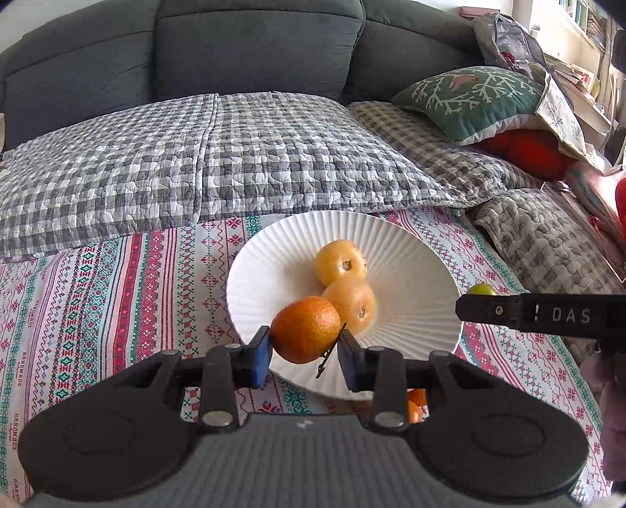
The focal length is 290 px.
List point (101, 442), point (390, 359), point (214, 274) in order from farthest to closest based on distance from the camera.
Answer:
point (214, 274) > point (390, 359) > point (101, 442)

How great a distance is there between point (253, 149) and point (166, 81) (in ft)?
1.748

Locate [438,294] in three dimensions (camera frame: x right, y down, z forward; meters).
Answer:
(0.130, 0.027, 0.260)

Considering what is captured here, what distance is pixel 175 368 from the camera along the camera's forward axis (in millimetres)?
85

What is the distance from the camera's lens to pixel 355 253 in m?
0.272

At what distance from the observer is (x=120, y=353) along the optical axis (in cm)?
21.8

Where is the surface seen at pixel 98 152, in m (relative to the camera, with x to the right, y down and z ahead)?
(-0.340, -0.189, 0.366)

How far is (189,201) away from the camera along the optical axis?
1.094ft

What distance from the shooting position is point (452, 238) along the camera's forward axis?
372mm

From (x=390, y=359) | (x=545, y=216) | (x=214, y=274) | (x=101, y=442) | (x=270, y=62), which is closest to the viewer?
(x=101, y=442)

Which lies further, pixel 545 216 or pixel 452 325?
pixel 545 216

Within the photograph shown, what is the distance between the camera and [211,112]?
1.774 ft

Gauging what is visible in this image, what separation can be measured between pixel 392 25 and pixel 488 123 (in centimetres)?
53.9

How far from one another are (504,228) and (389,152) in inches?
8.78

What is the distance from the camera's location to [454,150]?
0.481m

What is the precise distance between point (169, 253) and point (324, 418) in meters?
0.304

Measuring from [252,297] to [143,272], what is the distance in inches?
5.68

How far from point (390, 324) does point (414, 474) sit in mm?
225

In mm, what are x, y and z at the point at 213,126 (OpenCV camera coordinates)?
(-164, -255, 464)

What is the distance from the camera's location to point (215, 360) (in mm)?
90

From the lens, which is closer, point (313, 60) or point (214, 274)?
point (214, 274)

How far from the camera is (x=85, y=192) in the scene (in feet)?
0.993

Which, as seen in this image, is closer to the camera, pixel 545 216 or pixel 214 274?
pixel 214 274
